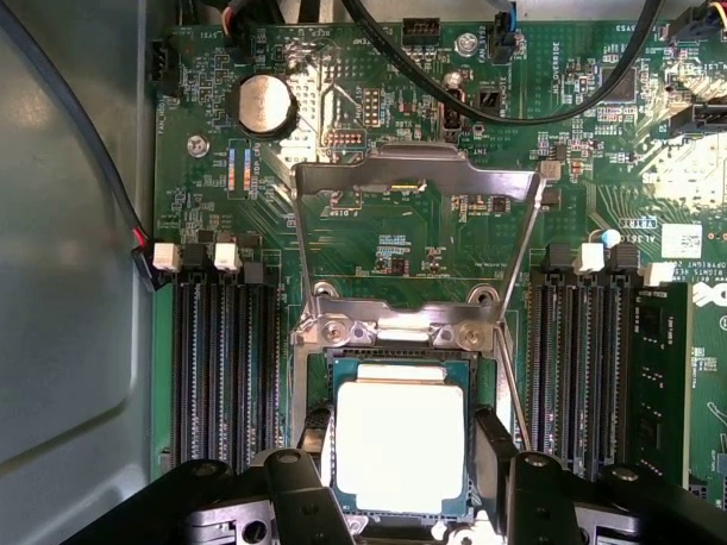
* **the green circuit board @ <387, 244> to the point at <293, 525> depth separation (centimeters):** 8.8
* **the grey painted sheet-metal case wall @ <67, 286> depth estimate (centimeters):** 12.7
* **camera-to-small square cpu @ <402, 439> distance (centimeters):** 15.5
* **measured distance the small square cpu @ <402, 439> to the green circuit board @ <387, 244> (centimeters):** 6.6
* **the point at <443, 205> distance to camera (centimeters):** 16.3
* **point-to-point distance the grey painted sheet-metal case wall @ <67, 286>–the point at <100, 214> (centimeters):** 2.6
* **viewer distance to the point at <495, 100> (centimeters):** 15.4
